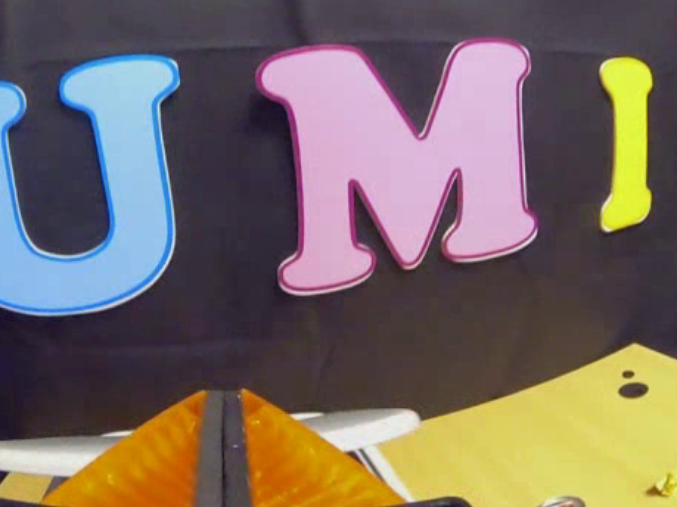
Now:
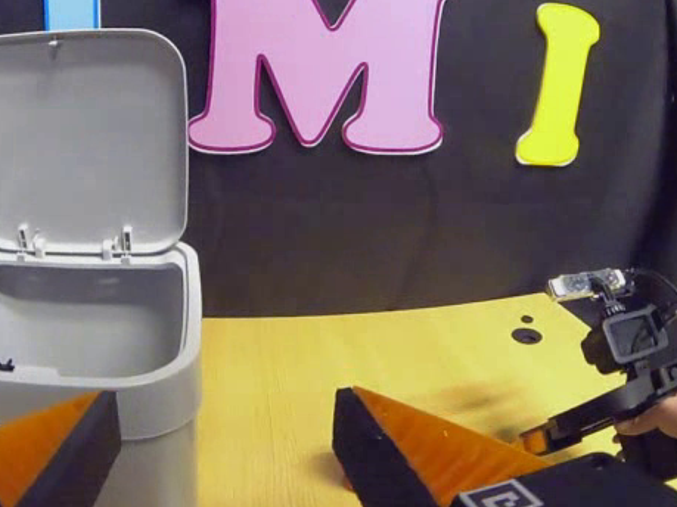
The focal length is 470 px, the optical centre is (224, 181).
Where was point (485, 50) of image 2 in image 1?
[552, 120]
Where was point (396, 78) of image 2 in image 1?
[489, 178]
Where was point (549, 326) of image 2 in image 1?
[651, 375]
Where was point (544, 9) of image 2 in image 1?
[606, 69]
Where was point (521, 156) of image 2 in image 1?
[605, 225]
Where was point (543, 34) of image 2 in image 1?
[609, 96]
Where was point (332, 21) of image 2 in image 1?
[419, 128]
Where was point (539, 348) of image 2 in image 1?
[650, 399]
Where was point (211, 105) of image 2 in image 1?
[305, 243]
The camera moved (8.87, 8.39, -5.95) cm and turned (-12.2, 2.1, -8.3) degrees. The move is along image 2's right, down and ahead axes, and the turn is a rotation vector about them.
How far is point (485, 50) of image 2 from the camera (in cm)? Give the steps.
Same point in image 1: (552, 120)
Lens distortion: too large to triangulate
Depth by eye ≈ 57.8 cm
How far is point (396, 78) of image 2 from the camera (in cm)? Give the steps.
Same point in image 1: (489, 178)
Lens distortion: too large to triangulate
Depth by eye ≈ 58.9 cm
